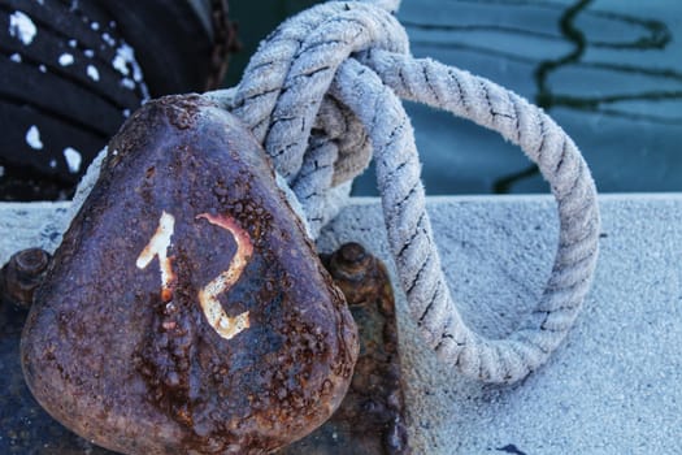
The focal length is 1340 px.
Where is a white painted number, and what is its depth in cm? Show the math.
Pixel: (213, 285)
Edge pixels: (159, 220), (248, 326)
Span in pixels = √((248 − 159)² + (326 − 220)²) = 138 px
Actual span ≈ 11.0 cm
Distance from the camera = focal length × actual span ÷ span in pixels = 1340 × 11.0 ÷ 138 = 106.8 cm
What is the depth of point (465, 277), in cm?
144.4
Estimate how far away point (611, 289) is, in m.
1.435
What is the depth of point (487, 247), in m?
1.469
